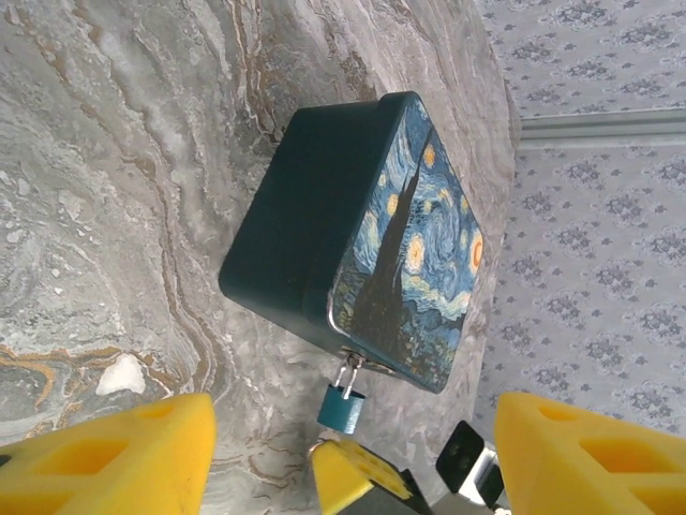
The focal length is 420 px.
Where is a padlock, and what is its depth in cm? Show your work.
Location: (341, 407)
Edges: (328, 386), (364, 399)
Size in the image = sqrt((364 - 328)^2 + (399 - 386)^2) = 38 px
True size ≈ 2.5 cm
Depth = focal length * true size / size in the image = 420 * 2.5 / 38 = 27.6 cm
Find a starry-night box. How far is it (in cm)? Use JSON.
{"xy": [356, 251], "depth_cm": 18.5}
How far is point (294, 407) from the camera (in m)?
0.28
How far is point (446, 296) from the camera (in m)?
0.29
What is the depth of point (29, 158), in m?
0.14
